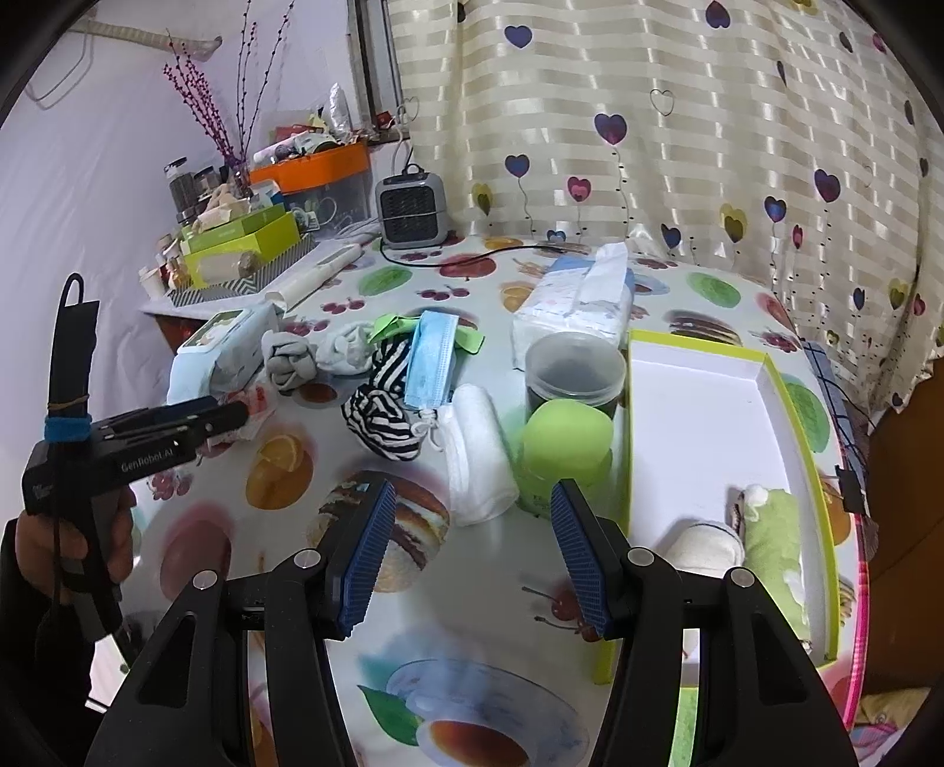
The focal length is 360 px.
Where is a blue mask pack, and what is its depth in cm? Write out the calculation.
Pixel: (430, 360)
Edges: (422, 411), (439, 311)
Apparent span = √((439 - 422)² + (411 - 311)²) = 101 px
Real span ≈ 8.4 cm
Distance from the camera = focal length × real span / apparent span = 360 × 8.4 / 101 = 29.9 cm
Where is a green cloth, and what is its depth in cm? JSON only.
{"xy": [772, 512], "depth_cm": 14.9}
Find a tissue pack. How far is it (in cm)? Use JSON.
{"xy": [582, 294], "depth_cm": 26.0}
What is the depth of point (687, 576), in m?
0.07
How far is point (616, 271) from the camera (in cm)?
27.5
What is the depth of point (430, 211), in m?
0.55
